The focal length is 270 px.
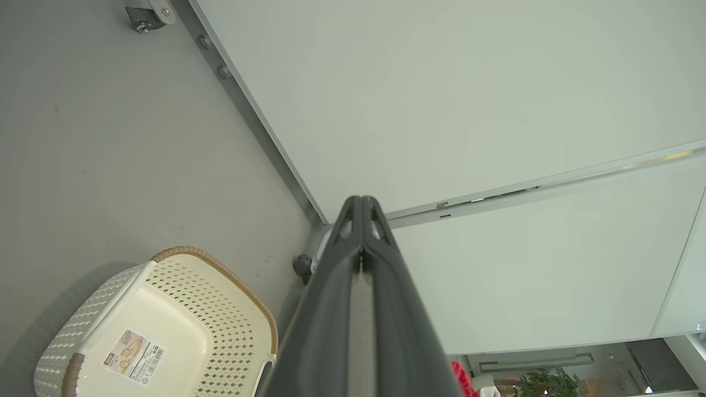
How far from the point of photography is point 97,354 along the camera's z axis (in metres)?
0.365

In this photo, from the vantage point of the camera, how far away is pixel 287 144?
816mm

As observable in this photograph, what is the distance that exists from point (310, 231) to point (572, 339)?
1336 millimetres

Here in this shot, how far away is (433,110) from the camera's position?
0.703 m

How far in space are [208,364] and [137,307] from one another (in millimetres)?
179

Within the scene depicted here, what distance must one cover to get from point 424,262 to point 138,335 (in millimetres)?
886

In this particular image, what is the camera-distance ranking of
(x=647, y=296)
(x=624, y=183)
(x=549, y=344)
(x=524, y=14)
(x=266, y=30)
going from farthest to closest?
(x=549, y=344)
(x=647, y=296)
(x=624, y=183)
(x=266, y=30)
(x=524, y=14)

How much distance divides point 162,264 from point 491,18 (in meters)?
0.784

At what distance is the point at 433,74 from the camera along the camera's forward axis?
65.1 cm

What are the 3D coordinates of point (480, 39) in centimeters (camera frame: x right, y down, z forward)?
(28.4, -33.6, 59.3)

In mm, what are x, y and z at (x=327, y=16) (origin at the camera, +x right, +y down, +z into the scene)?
(-60, -396, 607)

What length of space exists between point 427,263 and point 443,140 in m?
0.522

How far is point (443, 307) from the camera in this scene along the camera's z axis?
120.3 centimetres

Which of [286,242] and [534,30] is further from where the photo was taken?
[286,242]

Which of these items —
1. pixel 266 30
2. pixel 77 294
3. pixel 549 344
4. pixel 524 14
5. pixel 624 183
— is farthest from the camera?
pixel 549 344

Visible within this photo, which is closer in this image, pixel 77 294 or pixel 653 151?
pixel 77 294

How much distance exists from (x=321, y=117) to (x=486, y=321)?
46.06 inches

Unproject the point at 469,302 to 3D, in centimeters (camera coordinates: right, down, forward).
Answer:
(49.8, 48.6, 115.4)

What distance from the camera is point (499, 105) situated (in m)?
0.672

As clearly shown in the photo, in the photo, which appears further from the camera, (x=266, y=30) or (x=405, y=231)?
(x=405, y=231)

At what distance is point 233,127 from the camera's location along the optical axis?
0.758 metres

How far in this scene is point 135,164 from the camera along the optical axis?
0.491 meters

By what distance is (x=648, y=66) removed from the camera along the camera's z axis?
56.6cm
